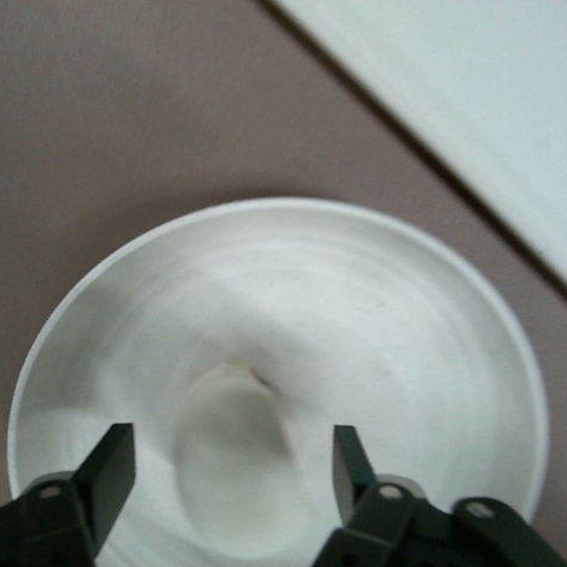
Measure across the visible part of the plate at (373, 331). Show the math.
Physical size: about 19.6 cm
Edge pixels: (18, 385), (541, 378)
Size in pixels = sqrt((541 - 18)^2 + (385 - 378)^2) = 523 px
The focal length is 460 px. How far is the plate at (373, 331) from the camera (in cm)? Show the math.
Depth = focal length * physical size / size in pixels = 460 * 19.6 / 523 = 17.2 cm
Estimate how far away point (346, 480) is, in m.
0.128
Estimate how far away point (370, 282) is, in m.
0.173
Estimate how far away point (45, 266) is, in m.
0.175
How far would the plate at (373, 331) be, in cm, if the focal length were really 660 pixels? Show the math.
Depth = focal length * physical size / size in pixels = 660 * 19.6 / 523 = 24.7 cm
